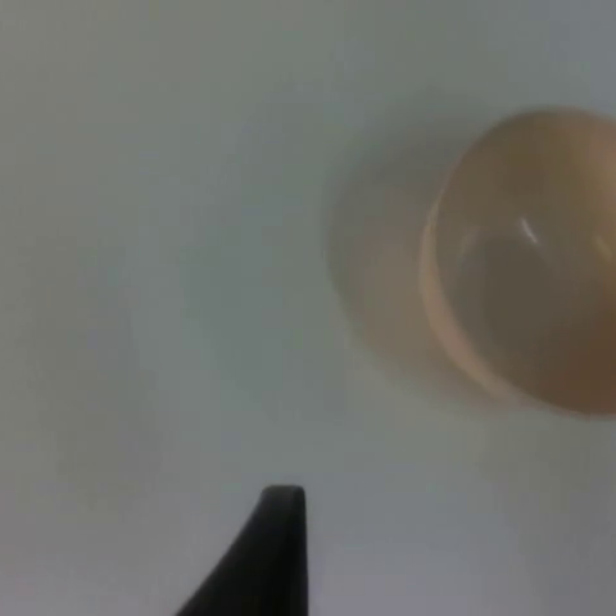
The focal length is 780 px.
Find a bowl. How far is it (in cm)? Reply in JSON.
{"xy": [570, 268], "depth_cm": 42.8}
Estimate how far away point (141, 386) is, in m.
0.35
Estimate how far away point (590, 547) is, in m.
0.40
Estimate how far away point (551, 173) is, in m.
0.39
